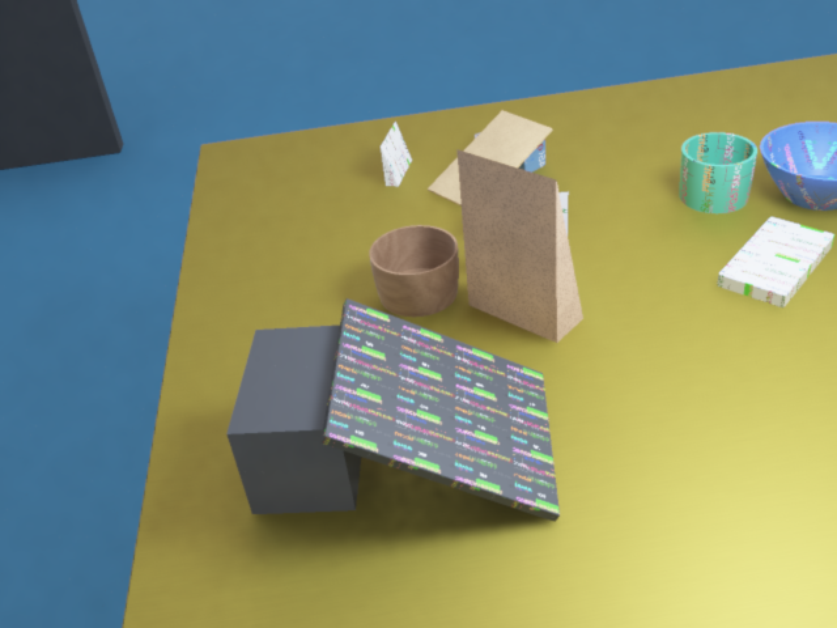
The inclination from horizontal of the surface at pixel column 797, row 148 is 60 degrees.
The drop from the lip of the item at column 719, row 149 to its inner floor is 6 cm.
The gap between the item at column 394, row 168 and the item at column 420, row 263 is 19 cm.
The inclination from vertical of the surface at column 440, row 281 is 2 degrees.
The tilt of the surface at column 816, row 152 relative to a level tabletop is 58 degrees.
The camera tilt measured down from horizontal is 37 degrees.
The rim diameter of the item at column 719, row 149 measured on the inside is 7 cm.
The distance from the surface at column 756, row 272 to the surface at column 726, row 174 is 14 cm.
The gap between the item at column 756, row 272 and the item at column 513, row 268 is 14 cm.
